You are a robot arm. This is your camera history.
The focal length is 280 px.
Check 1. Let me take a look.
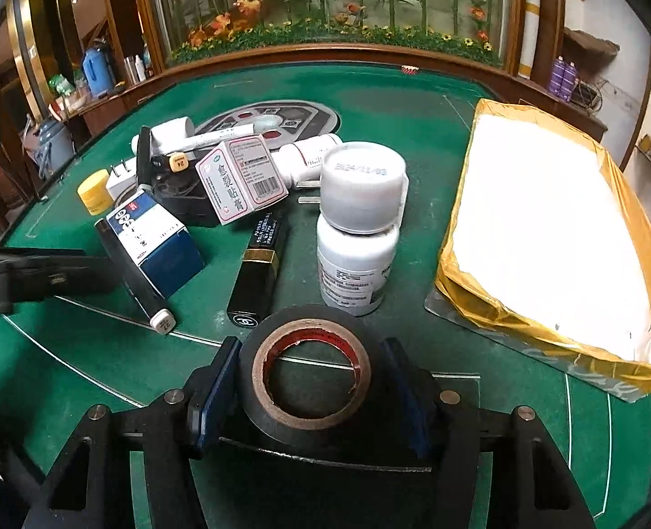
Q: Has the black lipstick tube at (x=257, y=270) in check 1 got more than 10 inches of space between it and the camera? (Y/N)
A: N
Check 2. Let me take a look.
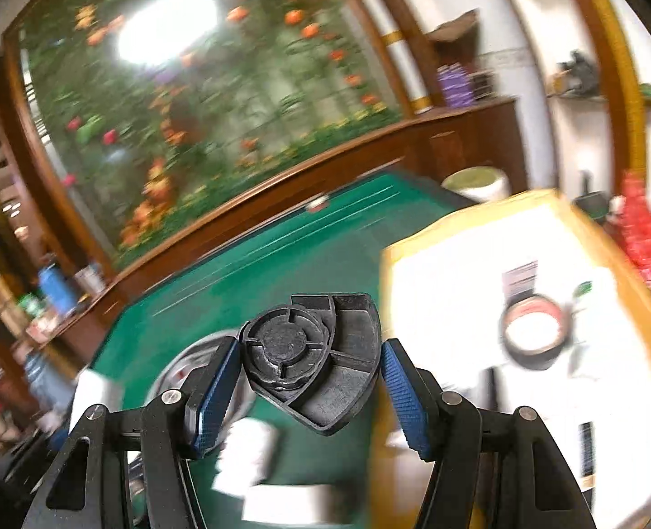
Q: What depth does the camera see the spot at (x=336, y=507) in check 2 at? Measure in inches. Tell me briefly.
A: Somewhere near 4.3 inches.
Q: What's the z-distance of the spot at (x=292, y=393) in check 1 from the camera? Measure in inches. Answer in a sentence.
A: The spot at (x=292, y=393) in check 1 sits about 4.2 inches away.
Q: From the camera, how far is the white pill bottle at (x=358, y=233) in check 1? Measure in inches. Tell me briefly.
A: About 4.0 inches.
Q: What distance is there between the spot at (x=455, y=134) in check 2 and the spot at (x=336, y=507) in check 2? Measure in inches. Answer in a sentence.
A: The distance is about 54.7 inches.
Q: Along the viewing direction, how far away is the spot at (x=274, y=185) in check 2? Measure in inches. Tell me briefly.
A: Maybe 46.6 inches.
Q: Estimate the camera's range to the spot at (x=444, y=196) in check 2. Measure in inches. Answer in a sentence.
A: I'd estimate 16.0 inches.
